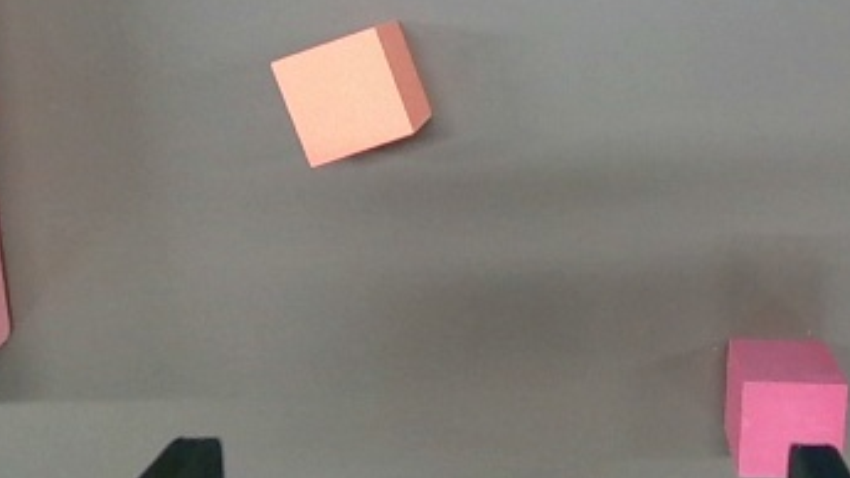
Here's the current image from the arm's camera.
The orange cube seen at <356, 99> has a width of 7.3 centimeters.
